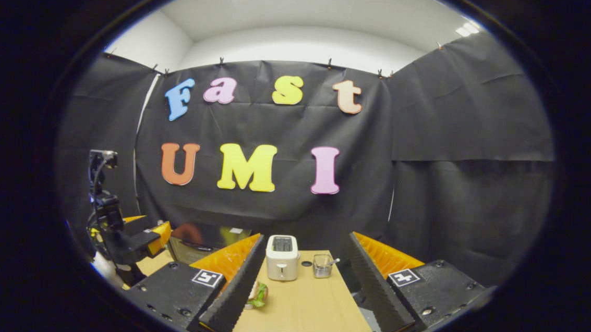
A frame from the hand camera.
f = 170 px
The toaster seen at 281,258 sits 53.1 cm from the camera.
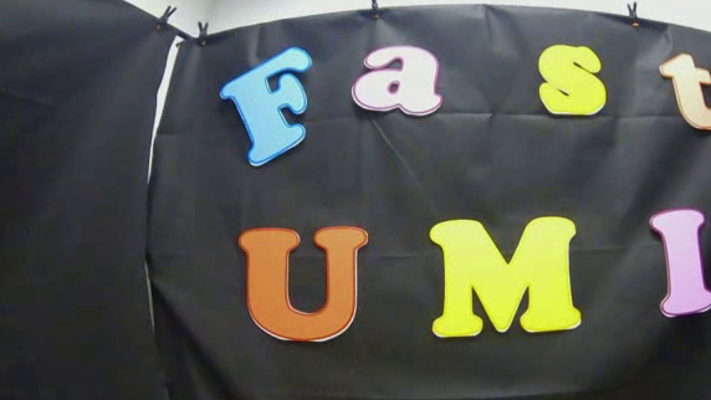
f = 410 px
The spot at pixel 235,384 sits 84.0 cm from the camera.
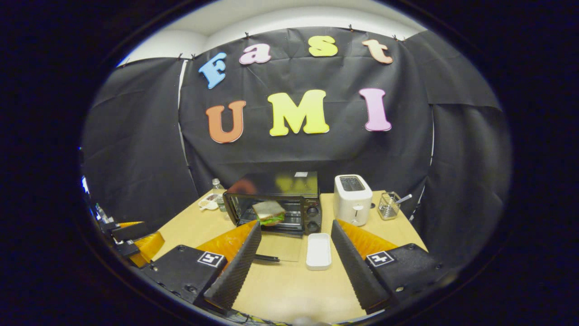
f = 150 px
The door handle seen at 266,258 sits 35.4 cm from the camera.
